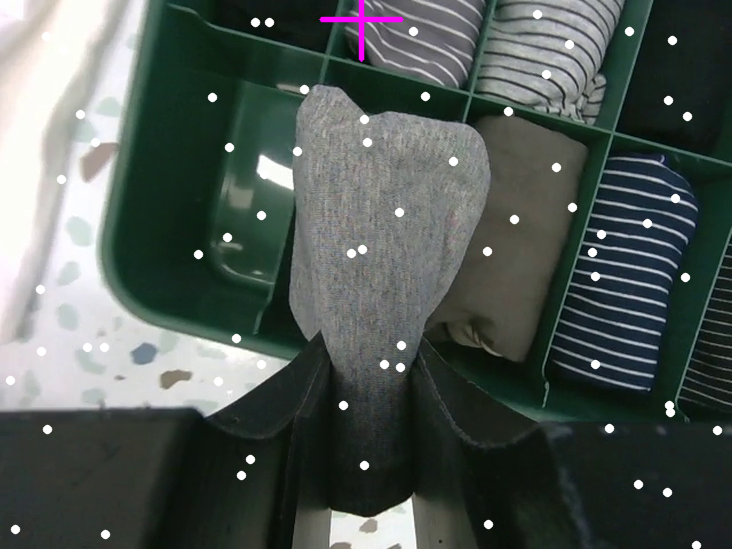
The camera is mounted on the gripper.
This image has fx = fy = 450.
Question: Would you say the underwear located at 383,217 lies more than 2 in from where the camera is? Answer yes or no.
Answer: yes

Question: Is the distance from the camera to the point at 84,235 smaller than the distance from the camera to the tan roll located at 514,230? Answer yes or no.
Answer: no

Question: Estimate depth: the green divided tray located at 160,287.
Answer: The green divided tray located at 160,287 sits about 7.4 in away.

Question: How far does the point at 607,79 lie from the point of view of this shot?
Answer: Roughly 7.2 in.

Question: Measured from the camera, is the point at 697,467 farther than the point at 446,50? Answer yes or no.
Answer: no

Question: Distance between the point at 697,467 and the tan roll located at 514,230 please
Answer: Close to 6.4 in.

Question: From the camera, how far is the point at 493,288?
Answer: That's 7.4 in.

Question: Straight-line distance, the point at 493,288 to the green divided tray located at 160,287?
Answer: Roughly 5.5 in.

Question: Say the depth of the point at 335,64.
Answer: Roughly 6.9 in from the viewpoint.

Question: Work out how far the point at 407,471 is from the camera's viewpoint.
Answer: I'd say 4.4 in.

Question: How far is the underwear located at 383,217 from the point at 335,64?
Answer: It's about 3.9 in.

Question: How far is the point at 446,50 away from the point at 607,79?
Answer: The distance is about 2.7 in.

